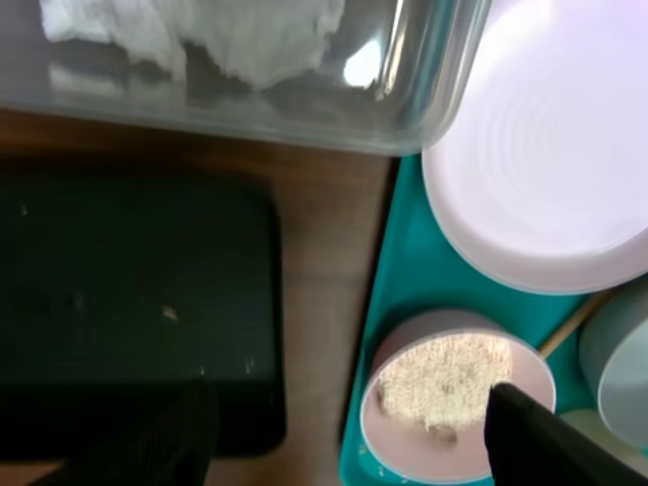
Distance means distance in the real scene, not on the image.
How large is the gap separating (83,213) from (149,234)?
0.122 ft

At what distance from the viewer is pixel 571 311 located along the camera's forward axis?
0.286 metres

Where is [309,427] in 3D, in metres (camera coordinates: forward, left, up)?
(0.329, 0.010, -0.138)

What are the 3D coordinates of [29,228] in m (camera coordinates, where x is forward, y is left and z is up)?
(0.261, 0.168, 0.008)

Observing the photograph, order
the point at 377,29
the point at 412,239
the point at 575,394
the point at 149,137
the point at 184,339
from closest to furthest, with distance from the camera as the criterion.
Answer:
the point at 377,29 < the point at 149,137 < the point at 412,239 < the point at 184,339 < the point at 575,394

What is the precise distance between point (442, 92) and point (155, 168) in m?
0.160

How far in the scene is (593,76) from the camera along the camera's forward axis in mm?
224

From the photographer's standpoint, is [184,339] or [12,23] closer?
[12,23]

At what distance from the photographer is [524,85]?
22.6 centimetres

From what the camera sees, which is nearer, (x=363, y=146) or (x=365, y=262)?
(x=363, y=146)

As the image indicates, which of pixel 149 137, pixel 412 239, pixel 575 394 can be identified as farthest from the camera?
pixel 575 394

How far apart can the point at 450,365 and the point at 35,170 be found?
27.1 cm

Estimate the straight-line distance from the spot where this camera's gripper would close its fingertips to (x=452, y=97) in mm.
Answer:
180

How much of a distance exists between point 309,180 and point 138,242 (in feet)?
0.351

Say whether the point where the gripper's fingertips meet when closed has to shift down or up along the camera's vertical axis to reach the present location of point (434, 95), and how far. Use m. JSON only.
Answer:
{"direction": "up", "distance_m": 0.110}

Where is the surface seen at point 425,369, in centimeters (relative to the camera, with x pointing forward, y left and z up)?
(28.5, -6.8, -8.3)

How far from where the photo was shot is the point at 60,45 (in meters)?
0.223

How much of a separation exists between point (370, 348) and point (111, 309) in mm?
166

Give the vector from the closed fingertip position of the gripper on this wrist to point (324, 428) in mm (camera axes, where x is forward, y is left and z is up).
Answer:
(235, 5, -106)

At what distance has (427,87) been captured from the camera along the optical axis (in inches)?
8.75

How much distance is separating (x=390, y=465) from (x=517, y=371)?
104 millimetres

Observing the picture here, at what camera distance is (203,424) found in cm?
9.0

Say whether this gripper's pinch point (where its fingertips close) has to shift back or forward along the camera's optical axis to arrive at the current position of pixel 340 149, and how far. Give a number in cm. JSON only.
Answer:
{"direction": "forward", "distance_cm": 15.2}

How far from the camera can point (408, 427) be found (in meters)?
0.298

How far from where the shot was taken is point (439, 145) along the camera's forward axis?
0.761 feet

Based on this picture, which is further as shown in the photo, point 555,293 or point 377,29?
point 555,293

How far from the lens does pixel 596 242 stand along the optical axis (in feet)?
0.858
